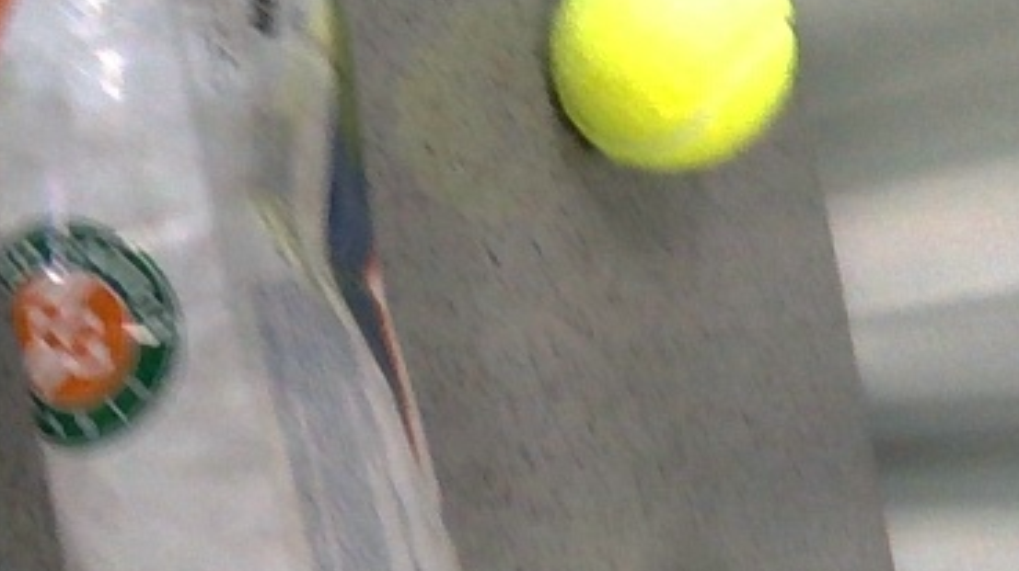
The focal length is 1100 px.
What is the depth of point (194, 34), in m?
0.138
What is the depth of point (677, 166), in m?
0.315
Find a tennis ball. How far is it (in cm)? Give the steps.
Position in the image: (675, 23)
Edge pixels: (550, 46), (796, 46)
Apparent size = 796 − 550 = 246 px
Actual size ≈ 6.6 cm
Distance from the camera = focal length × actual size / apparent size = 1100 × 6.6 / 246 = 29.5 cm
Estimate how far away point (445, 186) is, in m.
0.291
